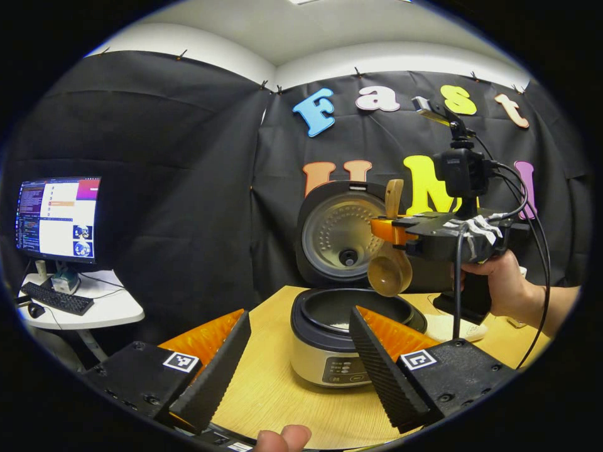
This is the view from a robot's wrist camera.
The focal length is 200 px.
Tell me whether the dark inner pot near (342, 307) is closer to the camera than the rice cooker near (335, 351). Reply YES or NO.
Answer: NO.
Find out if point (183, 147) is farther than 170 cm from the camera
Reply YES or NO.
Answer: NO.
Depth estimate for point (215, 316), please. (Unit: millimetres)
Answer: Point (215, 316) sits about 850 mm away.
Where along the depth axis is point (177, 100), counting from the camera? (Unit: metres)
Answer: I'd estimate 0.602 m.
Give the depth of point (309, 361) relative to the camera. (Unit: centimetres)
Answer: Roughly 21.8 cm from the viewpoint.
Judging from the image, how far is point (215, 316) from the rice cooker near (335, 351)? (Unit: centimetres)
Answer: Just about 88.3 cm.
